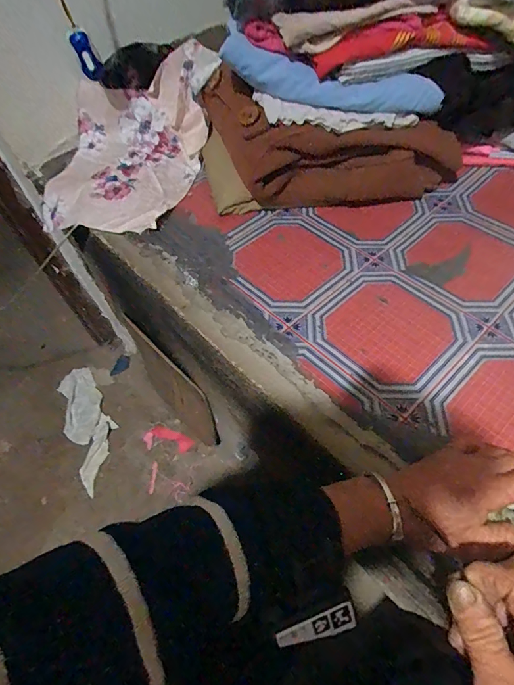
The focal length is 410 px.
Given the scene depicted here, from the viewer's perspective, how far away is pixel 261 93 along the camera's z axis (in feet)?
1.70

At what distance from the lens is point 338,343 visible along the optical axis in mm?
473

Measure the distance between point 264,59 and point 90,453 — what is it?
3.099 feet

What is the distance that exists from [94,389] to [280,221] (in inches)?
31.05

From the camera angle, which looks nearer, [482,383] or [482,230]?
[482,383]

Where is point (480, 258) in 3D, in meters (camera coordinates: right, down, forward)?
(0.303, -0.114, 0.552)

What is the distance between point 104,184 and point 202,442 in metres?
0.64

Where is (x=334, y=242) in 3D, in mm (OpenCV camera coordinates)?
(111, -142, 579)

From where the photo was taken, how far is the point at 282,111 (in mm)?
521

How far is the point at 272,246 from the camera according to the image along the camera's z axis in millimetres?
580

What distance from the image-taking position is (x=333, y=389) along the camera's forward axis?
0.44 metres

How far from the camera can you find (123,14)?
0.72 meters

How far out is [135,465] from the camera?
3.423ft

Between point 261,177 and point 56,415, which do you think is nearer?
point 261,177

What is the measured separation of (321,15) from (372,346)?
37.6 centimetres

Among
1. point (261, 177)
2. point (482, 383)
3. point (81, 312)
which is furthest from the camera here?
point (81, 312)

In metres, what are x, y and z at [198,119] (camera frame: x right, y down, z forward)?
(-0.098, -0.375, 0.688)

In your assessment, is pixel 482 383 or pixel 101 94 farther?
pixel 101 94

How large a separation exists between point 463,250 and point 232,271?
0.32 m

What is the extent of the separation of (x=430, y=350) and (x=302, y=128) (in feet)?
1.07

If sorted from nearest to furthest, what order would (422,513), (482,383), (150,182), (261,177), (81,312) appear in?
(422,513), (482,383), (261,177), (150,182), (81,312)

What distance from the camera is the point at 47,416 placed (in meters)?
1.13

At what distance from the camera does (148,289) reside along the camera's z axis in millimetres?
574
